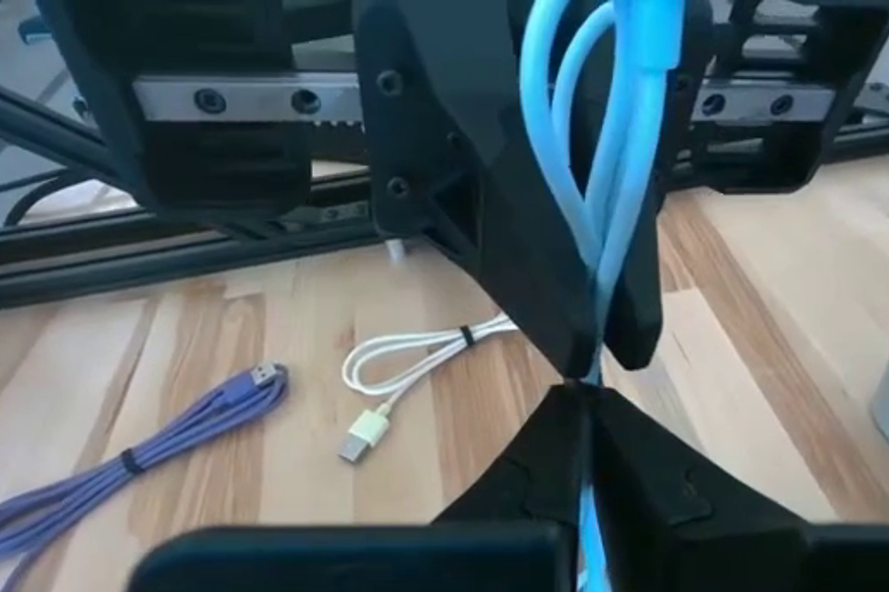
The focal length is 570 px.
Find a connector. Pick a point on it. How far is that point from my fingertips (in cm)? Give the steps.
Where the fingertips would meet: at (585, 411), depth ≈ 10.9 cm
Connector: at (370, 425), depth ≈ 30.3 cm
Ahead = object depth - fingertip depth = 30.3 - 10.9 = 19.4 cm
Right of the fingertips ≈ -9.6 cm
Down from the fingertips ≈ 4.1 cm
Distance = sqrt(ahead^2 + right^2 + down^2) = sqrt(19.4^2 + (-9.6)^2 + 4.1^2) = 22.0 cm
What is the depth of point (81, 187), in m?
0.498
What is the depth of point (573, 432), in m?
0.084
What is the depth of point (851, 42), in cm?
13.6
